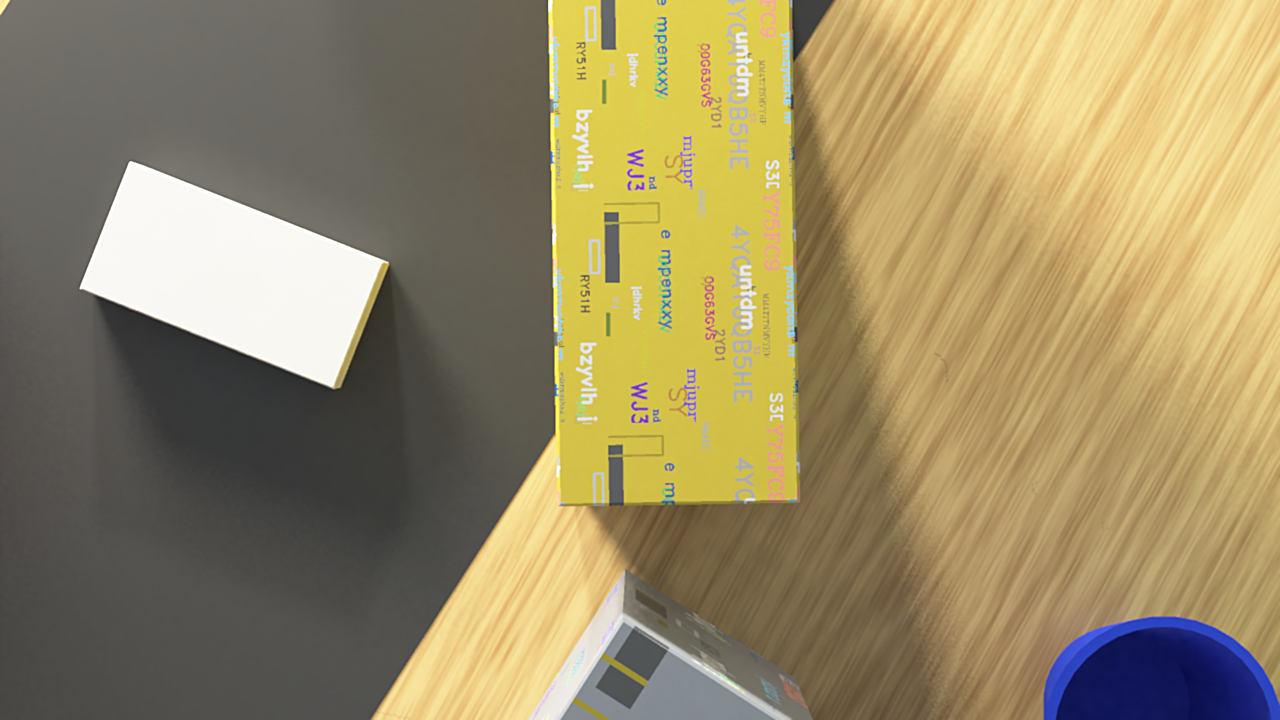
Before I do anything, I need to know how wide the block near 234,276 is.
Options: 0.04 m | 0.15 m | 0.08 m | 0.02 m
Answer: 0.04 m
Next: overall length of the block near 234,276.
Options: 0.08 m | 0.18 m
Answer: 0.08 m
From the camera, how far is the block near 234,276?
Options: 2.44 m | 1.28 m | 4.64 m
Answer: 1.28 m
